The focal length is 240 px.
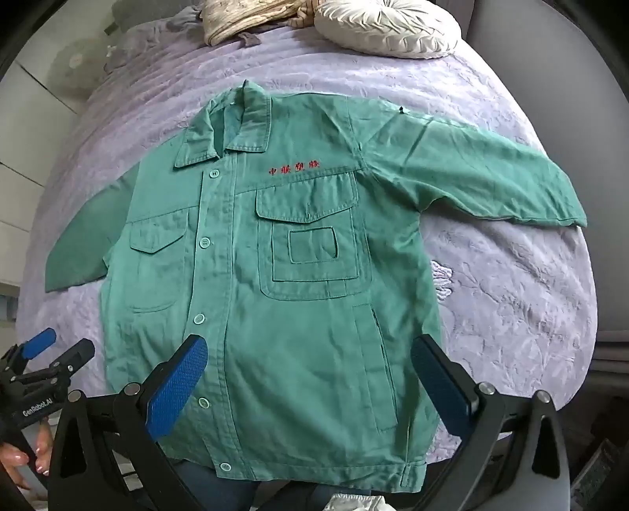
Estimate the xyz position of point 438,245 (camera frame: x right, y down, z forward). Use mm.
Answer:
(182, -29, 315)

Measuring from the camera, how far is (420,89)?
0.374 metres

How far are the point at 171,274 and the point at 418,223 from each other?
38.2 centimetres

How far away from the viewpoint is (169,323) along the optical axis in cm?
30.3

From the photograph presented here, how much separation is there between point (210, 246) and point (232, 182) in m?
0.112

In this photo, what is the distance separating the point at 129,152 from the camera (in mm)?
413

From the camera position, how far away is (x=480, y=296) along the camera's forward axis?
28.9cm

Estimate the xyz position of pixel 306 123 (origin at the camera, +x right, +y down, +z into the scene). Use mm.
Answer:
(-9, -245, 367)

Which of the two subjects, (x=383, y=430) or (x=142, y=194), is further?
(x=142, y=194)

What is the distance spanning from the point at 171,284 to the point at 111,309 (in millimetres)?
156

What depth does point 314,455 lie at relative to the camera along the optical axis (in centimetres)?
23.3

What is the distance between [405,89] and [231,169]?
1.280 ft

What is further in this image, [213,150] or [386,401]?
[213,150]

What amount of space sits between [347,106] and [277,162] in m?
0.167

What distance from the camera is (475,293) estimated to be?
0.291 meters

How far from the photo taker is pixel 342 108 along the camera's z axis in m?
0.361

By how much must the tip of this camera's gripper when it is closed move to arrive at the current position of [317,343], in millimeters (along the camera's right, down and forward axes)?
(5, 59, 153)

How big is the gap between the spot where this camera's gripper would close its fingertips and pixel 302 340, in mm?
166

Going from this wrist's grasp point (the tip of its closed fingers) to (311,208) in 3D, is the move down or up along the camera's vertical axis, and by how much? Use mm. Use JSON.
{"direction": "up", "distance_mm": 117}

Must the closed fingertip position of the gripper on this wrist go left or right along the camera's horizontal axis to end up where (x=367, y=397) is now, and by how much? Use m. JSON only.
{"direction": "right", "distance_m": 0.066}

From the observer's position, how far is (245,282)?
32.2 cm

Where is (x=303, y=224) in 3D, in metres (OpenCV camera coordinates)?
(-0.013, -0.058, 0.343)

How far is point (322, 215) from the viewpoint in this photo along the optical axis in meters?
0.338

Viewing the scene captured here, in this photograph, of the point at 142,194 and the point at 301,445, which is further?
the point at 142,194

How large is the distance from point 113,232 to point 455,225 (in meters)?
0.623
